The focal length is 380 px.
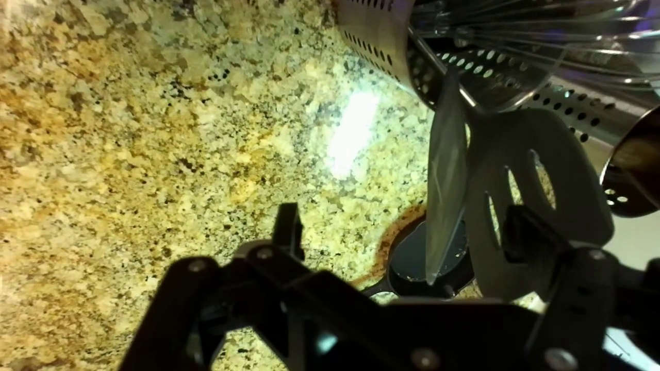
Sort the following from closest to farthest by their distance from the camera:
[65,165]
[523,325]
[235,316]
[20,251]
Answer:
[523,325] → [235,316] → [65,165] → [20,251]

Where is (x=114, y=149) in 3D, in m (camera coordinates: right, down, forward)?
(-0.228, -0.039, 0.396)

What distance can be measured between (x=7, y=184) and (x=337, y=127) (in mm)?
350

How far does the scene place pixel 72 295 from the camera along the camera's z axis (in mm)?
471

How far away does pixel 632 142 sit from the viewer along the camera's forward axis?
0.968ft

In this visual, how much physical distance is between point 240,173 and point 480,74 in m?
0.275

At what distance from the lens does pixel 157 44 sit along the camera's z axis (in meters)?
0.358

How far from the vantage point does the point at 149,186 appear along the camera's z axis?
0.424 m

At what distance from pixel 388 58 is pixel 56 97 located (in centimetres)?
31.7

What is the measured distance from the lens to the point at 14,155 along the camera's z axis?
1.239 feet

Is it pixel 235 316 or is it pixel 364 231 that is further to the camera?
pixel 364 231

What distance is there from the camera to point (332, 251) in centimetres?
53.0

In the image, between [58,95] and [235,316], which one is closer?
[235,316]

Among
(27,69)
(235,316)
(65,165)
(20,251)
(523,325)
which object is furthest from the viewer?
(20,251)

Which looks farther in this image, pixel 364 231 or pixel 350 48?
pixel 364 231

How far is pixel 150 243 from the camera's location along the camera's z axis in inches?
18.11

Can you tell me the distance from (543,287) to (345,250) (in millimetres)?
409

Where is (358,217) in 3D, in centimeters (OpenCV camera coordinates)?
(3.5, 4.2, 51.1)

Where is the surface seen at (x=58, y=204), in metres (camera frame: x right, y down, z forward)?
(-0.298, 0.020, 0.412)

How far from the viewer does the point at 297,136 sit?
434 millimetres

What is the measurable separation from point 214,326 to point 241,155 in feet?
1.101

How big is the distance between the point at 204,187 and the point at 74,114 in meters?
0.144

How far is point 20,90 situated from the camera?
35.2 centimetres
